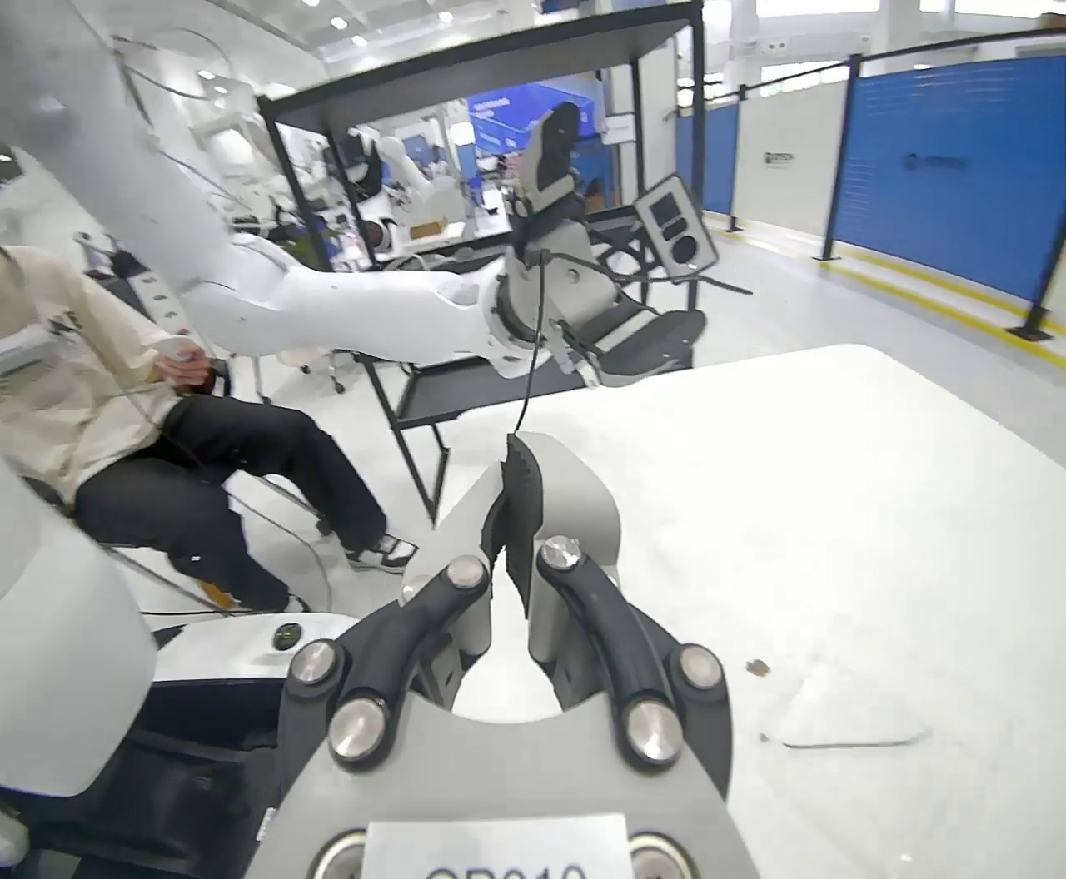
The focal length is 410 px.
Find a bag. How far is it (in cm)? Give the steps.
Position in the image: (849, 714)
Endpoints: (847, 669), (848, 747)
Apparent size = √((848 − 847)² + (747 − 669)²) = 78 px
Real size ≈ 4.3 cm
Depth = focal length × real size ÷ apparent size = 410 × 4.3 ÷ 78 = 22.6 cm
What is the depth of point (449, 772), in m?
0.052
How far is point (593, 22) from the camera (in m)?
0.567
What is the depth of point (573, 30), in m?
0.569
